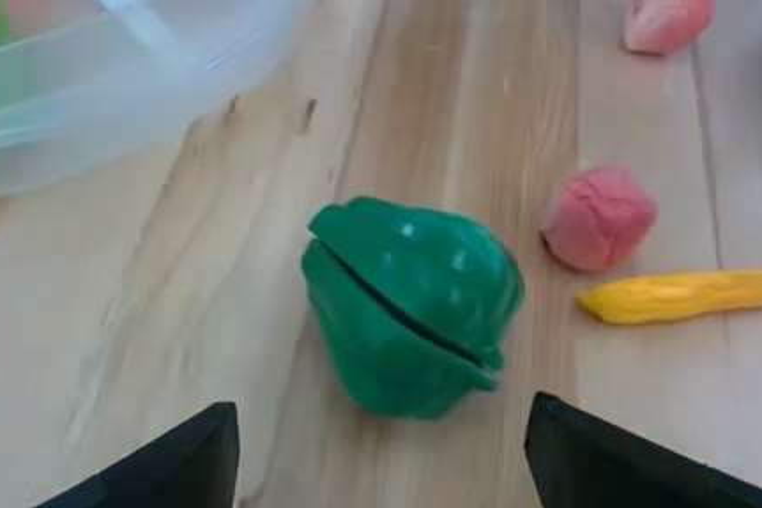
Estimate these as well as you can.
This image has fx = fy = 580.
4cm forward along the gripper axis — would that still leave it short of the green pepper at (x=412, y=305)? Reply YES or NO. NO
